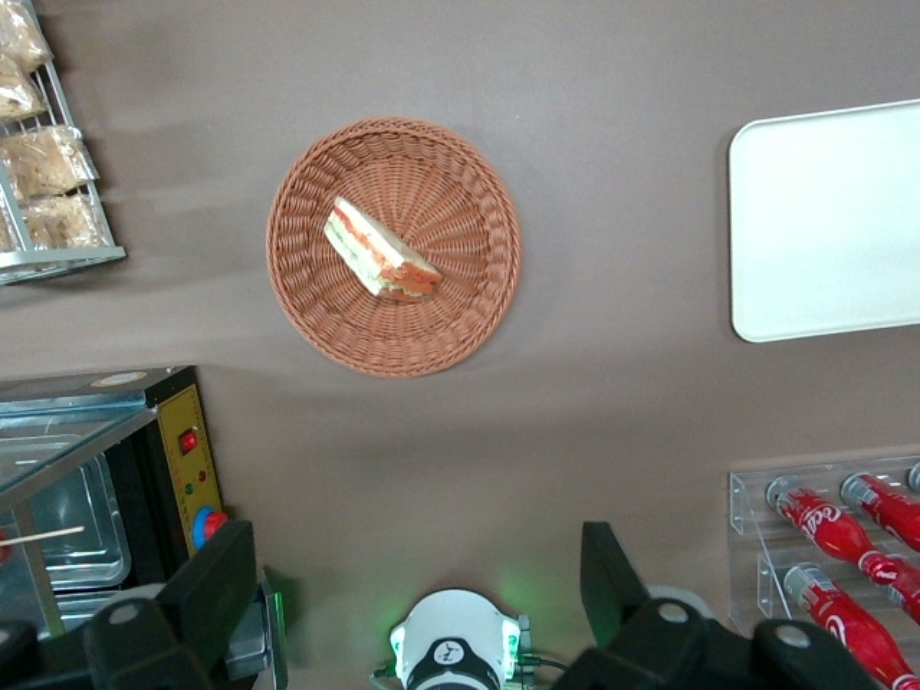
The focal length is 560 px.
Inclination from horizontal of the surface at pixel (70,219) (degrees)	18
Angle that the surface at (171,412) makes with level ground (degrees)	89
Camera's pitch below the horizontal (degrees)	78
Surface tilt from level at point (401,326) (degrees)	8
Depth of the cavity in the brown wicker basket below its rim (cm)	4
